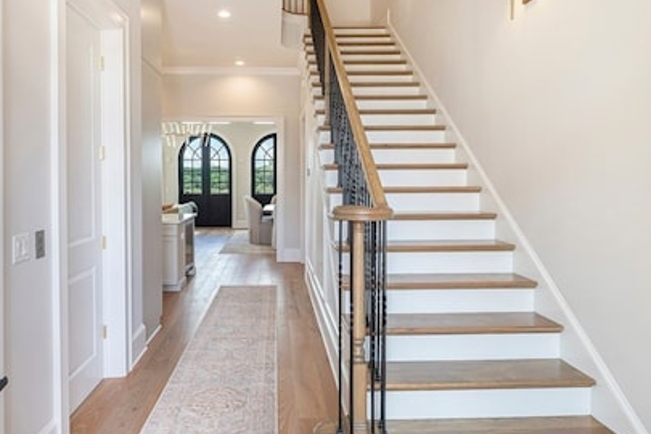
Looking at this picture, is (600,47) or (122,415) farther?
(122,415)

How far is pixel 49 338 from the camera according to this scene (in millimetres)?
2153

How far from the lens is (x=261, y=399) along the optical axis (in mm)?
2959

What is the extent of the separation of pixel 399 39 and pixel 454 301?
3.98 meters

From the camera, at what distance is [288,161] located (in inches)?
293

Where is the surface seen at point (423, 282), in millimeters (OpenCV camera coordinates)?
(566, 373, 2971)

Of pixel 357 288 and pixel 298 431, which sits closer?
pixel 357 288

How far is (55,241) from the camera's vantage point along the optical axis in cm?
215

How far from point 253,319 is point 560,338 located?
107 inches

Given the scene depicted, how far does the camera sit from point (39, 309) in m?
2.06

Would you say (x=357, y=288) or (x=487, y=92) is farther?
(x=487, y=92)

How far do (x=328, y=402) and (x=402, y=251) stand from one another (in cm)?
99

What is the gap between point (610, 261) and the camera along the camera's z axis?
2.36 metres

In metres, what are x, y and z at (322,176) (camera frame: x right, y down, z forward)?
(-0.03, -0.34, 4.05)

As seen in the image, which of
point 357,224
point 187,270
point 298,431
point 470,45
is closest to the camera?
point 357,224

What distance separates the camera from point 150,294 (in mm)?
3901

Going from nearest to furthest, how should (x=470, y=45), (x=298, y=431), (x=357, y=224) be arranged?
(x=357, y=224) → (x=298, y=431) → (x=470, y=45)

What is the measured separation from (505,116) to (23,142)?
2.78 meters

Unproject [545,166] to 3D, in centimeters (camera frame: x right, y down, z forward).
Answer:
(123, -29, 284)

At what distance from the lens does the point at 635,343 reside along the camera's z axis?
2241 mm

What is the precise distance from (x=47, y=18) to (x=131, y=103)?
3.84ft

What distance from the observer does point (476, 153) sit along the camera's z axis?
3813 mm

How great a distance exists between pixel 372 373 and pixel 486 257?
4.29 feet
